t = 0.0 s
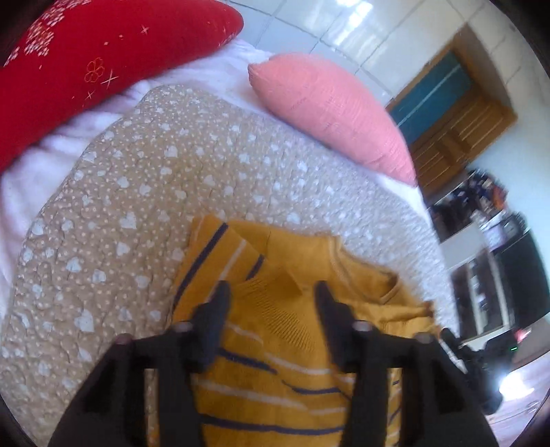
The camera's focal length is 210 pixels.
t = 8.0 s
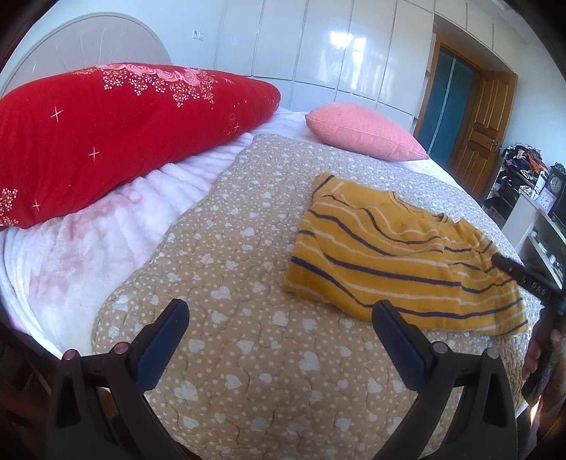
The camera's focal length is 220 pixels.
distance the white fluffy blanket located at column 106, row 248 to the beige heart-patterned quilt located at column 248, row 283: 187 millimetres
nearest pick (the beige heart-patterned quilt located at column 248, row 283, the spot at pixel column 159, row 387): the spot at pixel column 159, row 387
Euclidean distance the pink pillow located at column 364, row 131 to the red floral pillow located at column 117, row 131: 633 millimetres
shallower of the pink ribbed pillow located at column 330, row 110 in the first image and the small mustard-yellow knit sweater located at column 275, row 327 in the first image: the small mustard-yellow knit sweater
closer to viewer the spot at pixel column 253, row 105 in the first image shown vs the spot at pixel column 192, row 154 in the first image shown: the spot at pixel column 192, row 154 in the first image shown
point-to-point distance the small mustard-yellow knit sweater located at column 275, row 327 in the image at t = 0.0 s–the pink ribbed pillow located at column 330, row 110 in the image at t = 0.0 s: 348 millimetres
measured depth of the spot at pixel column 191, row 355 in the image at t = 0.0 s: 63 millimetres
